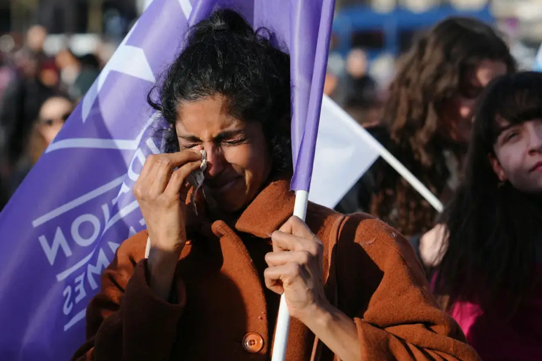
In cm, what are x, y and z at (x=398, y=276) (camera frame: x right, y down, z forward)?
(29, 22, 231)

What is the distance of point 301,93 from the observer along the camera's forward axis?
2.49m

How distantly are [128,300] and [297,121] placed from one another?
0.58 meters

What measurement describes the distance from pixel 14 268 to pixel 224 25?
107 cm

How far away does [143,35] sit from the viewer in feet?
10.9

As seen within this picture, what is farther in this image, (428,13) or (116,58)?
(428,13)

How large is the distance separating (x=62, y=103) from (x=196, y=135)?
4.22m

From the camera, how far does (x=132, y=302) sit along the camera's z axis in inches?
91.1

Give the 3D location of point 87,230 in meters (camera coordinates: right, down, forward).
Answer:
(-0.58, 0.16, 3.25)

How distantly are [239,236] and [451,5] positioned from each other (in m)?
52.2

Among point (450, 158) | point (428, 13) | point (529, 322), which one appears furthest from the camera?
point (428, 13)

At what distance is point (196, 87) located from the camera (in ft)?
7.94

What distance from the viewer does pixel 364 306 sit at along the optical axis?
7.79 feet

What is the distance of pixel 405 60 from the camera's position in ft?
15.0

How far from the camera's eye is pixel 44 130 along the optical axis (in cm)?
637

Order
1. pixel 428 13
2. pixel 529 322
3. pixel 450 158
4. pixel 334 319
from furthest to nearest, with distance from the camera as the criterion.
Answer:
pixel 428 13 → pixel 450 158 → pixel 529 322 → pixel 334 319

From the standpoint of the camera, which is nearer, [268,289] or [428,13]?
[268,289]

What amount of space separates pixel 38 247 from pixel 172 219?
97 centimetres

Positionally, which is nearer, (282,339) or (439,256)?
(282,339)

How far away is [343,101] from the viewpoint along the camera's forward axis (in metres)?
16.8

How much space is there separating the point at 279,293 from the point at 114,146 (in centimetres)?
117

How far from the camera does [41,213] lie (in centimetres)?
319

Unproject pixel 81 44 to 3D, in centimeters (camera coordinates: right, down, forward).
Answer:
(-478, -344, 2581)
